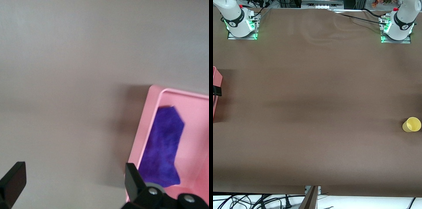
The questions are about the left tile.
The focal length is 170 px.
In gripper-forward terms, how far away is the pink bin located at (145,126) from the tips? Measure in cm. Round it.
About 24 centimeters
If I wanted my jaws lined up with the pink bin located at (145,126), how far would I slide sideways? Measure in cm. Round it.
15 centimeters right
